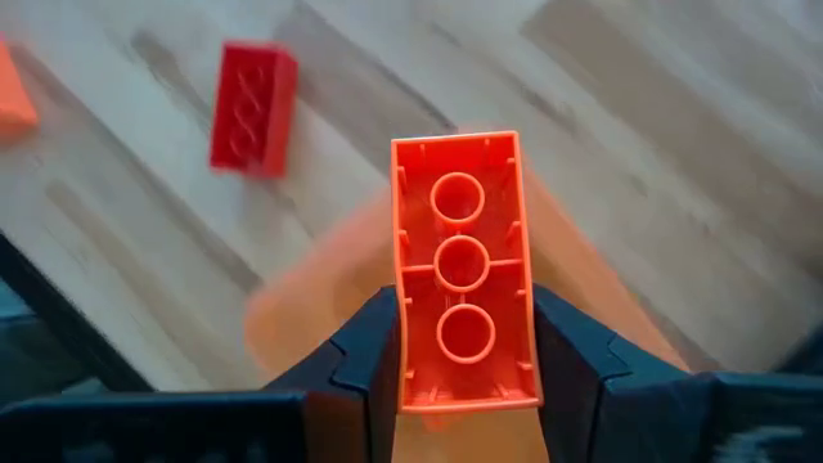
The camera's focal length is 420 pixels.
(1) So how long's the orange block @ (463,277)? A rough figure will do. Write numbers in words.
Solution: six centimetres
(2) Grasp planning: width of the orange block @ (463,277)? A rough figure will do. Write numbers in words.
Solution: three centimetres
